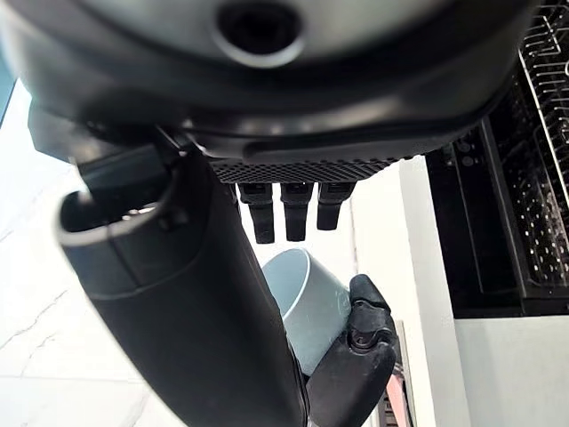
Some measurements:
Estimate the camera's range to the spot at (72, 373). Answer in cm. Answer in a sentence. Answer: From where the picture was taken, the spot at (72, 373) is about 52.4 cm away.
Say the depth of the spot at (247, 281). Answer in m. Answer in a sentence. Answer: The spot at (247, 281) sits 0.070 m from the camera.
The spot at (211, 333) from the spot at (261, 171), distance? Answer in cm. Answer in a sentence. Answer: The spot at (211, 333) and the spot at (261, 171) are 4.9 cm apart.
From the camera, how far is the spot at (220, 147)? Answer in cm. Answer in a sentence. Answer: Along the camera's viewing axis, the spot at (220, 147) is 5.9 cm out.
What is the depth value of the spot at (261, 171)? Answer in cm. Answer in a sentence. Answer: The range from the camera to the spot at (261, 171) is 8.6 cm.
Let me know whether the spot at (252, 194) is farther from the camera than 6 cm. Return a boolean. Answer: True
